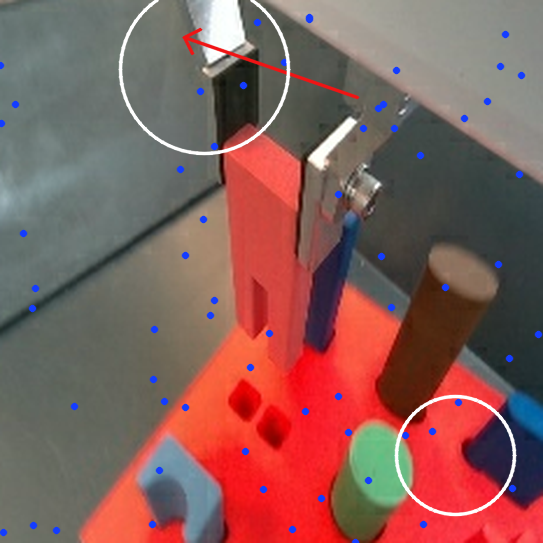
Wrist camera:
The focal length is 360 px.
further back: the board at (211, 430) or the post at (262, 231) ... the board
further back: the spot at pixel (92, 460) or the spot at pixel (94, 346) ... the spot at pixel (94, 346)
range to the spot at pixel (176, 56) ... 0.43 m
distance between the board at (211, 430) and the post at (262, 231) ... 0.13 m
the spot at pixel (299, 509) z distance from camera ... 0.22 m
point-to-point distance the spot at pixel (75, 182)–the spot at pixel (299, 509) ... 0.31 m
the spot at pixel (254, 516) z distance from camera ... 0.22 m
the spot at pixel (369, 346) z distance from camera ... 0.29 m
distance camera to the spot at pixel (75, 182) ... 0.36 m
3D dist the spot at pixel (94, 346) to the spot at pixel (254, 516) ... 0.19 m
